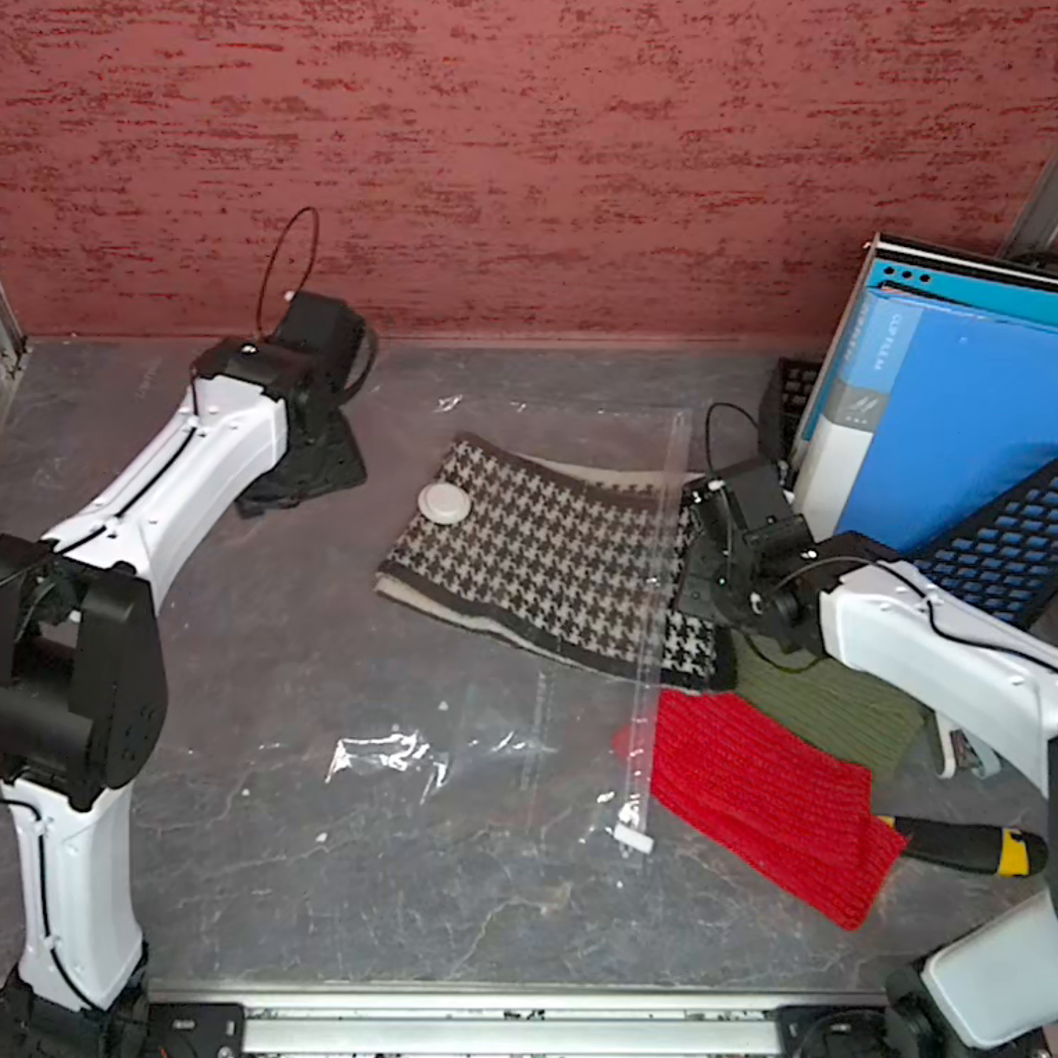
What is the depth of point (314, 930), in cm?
81.5
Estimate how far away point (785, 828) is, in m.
0.85
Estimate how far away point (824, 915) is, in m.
0.82
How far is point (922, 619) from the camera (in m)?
0.58
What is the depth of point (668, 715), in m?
0.91
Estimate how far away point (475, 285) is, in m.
1.19
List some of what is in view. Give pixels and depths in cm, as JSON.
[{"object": "teal notebook", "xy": [946, 271], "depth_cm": 87.8}]
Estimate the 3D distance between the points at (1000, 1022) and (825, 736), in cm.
31.0
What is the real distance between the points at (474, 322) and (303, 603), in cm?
44.3
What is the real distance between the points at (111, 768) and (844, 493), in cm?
70.6
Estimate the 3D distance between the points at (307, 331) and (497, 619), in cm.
35.9
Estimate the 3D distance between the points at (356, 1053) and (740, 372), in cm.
82.7
